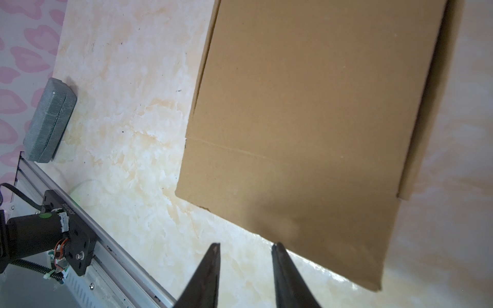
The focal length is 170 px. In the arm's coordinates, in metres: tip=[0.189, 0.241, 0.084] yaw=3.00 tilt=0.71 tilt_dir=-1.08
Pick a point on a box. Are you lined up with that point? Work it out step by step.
Box: pixel (320, 106)
Going straight down, the gripper lands at: (260, 236)
Error right in the image ≈ 0.040 m
Error up in the image ≈ 0.078 m
Image right, in the arm's axes = (cos(yaw), sin(yaw)) = (cos(3.00), sin(3.00)) = (-0.990, 0.141)
Image up, in the arm's axes = (-sin(yaw), cos(yaw)) = (-0.141, -0.990)
Move = error right × image right + error up × image up = 0.040 × (-0.990, 0.141) + 0.078 × (-0.141, -0.990) = (-0.051, -0.072) m
New position = tip + move = (0.189, 0.241) + (-0.051, -0.072) = (0.138, 0.169) m
Length of the move = √((-0.051)² + (-0.072)²) = 0.088 m
Lined up (within 0.02 m)? 0.088 ≥ 0.02, so no
